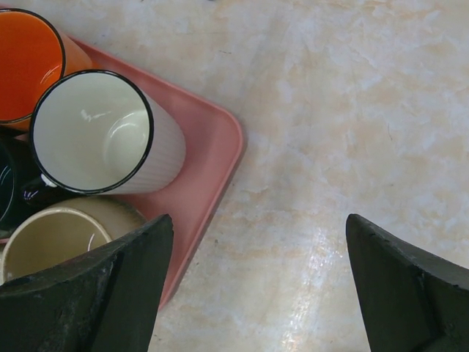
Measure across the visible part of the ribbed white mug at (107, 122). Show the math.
Real size: about 8.8 cm
Edges: (107, 70), (107, 193)
Size in the image = 193 - 70 = 123 px
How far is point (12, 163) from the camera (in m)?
0.23
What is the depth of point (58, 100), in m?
0.23
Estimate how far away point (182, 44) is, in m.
0.33
